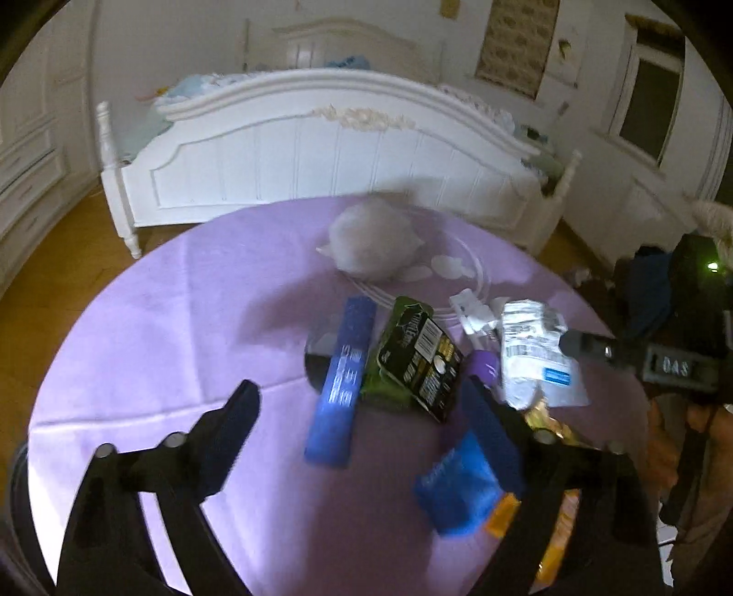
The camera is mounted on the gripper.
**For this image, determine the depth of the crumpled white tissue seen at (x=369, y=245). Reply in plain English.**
The crumpled white tissue seen at (x=369, y=245) lies at roughly 19.7 cm from the camera.

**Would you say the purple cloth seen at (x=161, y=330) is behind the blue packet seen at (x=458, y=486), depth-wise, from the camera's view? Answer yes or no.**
Yes

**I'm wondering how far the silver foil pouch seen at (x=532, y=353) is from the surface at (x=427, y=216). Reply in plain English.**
The straight-line distance between the surface at (x=427, y=216) and the silver foil pouch seen at (x=532, y=353) is 19.5 cm.

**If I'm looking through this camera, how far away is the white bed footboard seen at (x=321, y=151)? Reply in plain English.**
The white bed footboard seen at (x=321, y=151) has a depth from the camera of 80.6 cm.

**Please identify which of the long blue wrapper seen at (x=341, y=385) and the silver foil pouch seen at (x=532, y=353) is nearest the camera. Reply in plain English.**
Of the two, the long blue wrapper seen at (x=341, y=385) and the silver foil pouch seen at (x=532, y=353), the one nearest the camera is the long blue wrapper.

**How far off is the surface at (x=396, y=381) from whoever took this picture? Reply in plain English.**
The surface at (x=396, y=381) sits 15.2 cm from the camera.

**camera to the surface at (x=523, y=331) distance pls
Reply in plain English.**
From where the picture was taken, the surface at (x=523, y=331) is about 19.1 cm away.

